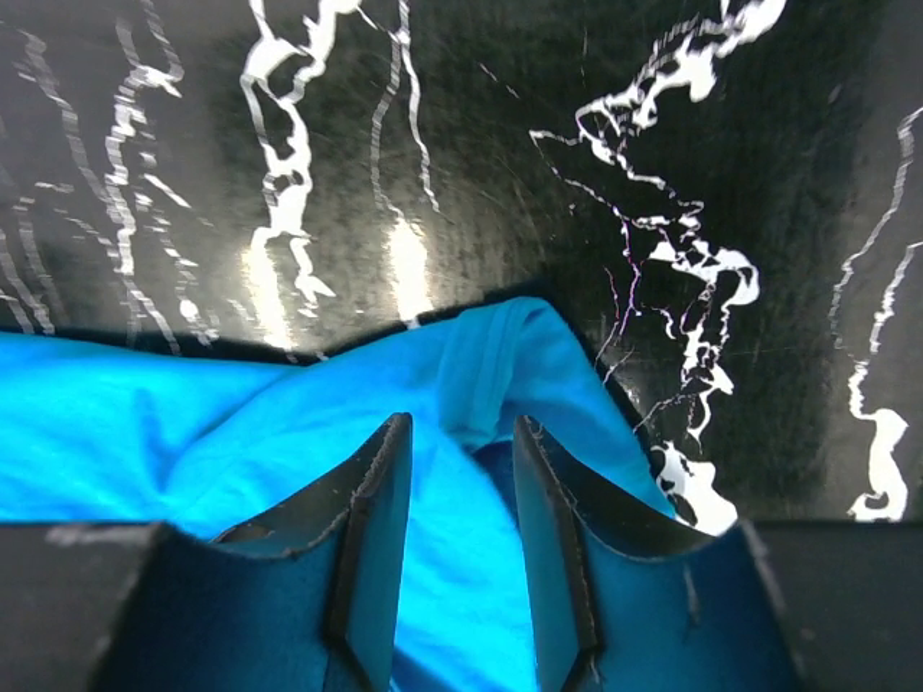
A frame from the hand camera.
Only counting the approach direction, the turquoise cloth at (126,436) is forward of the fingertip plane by 4.2 centimeters.
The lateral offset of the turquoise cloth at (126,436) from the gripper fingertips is 13.9 centimeters to the left.
